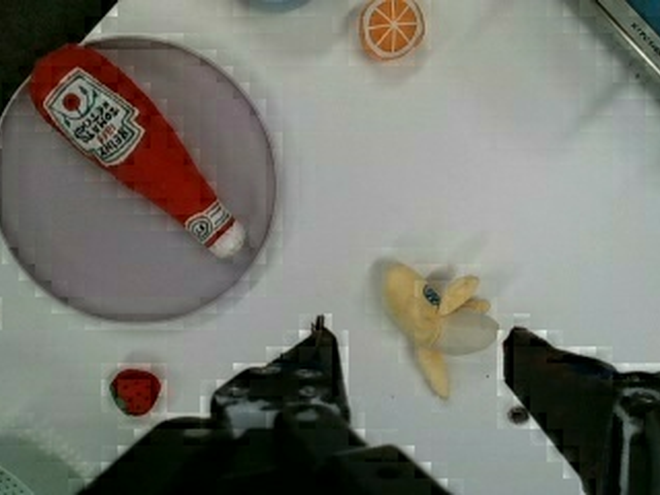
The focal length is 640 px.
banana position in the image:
(430, 310)
